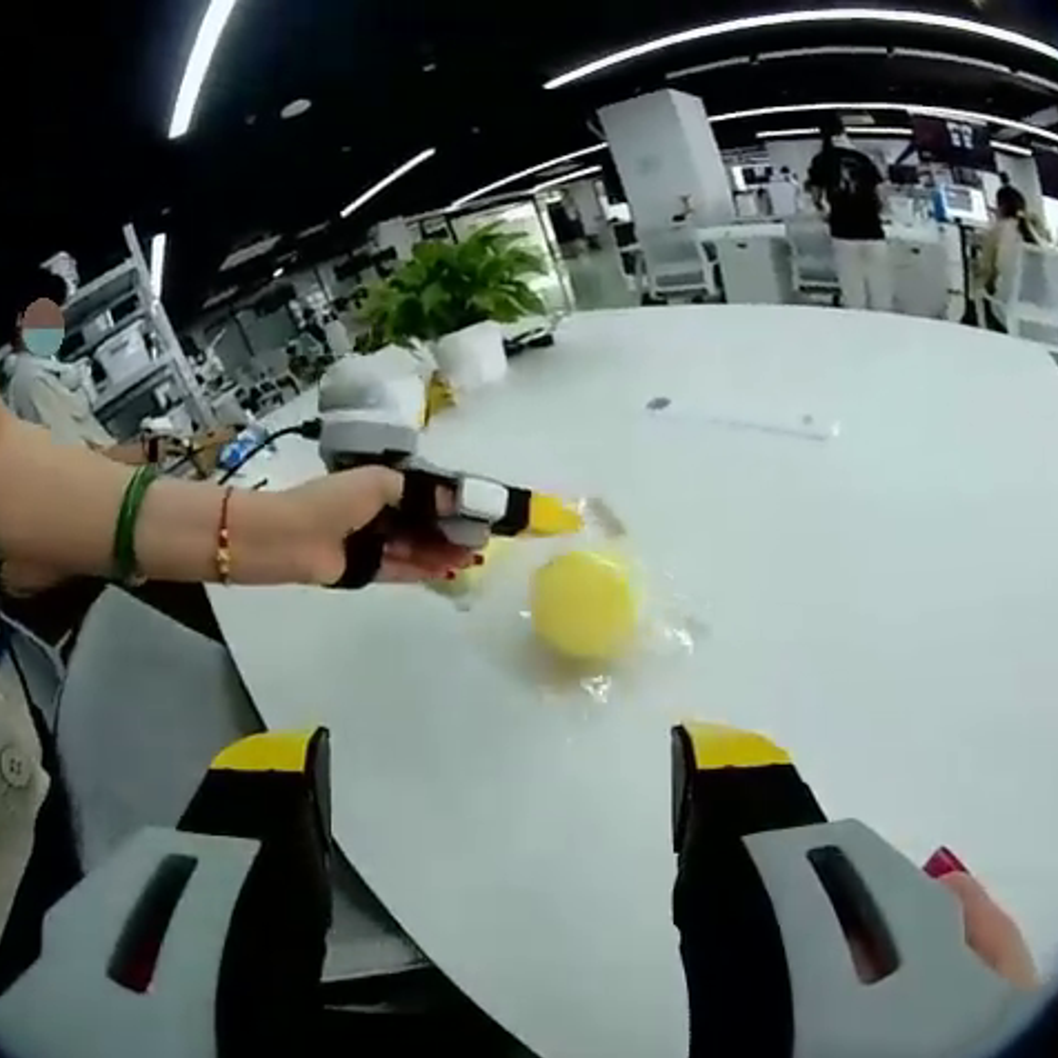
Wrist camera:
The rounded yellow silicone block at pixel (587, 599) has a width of 7 cm.
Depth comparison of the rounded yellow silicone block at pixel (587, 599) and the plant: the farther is the plant.
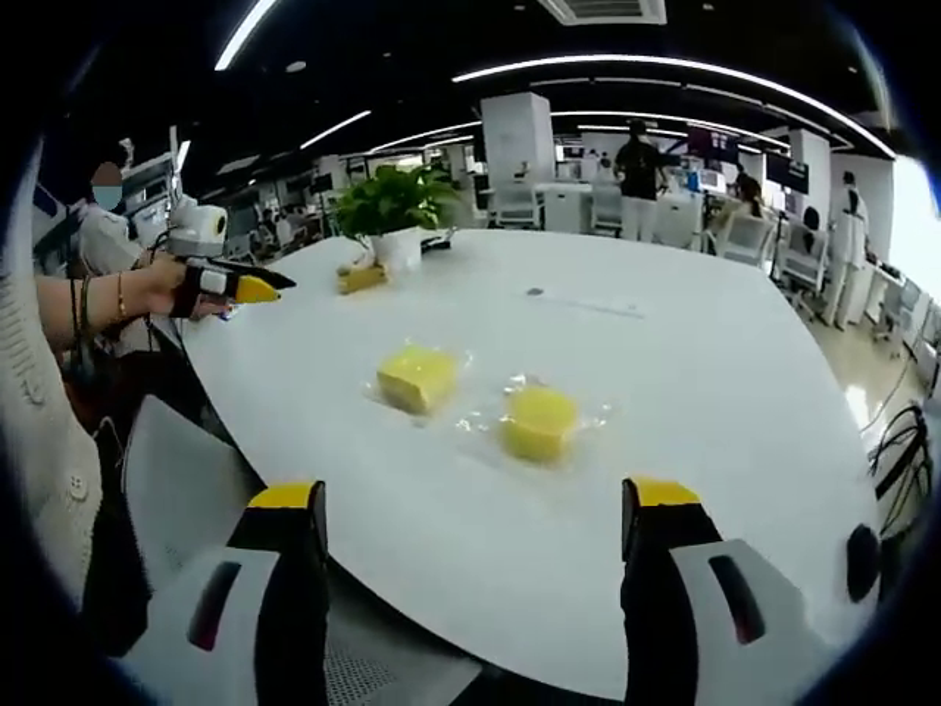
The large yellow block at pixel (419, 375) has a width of 10 cm.
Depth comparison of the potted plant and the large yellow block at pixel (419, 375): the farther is the potted plant.
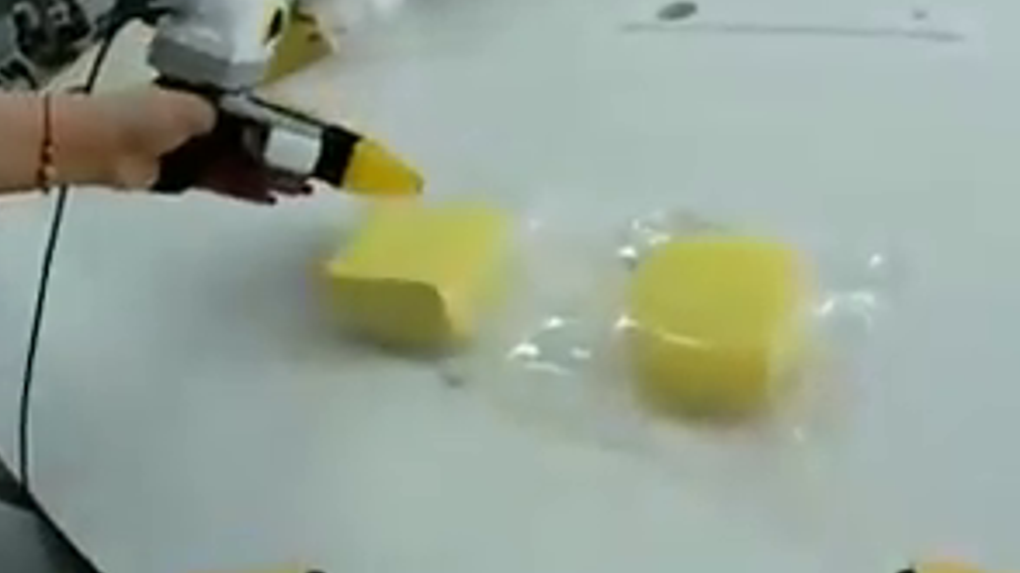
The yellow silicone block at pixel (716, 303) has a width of 7 cm.
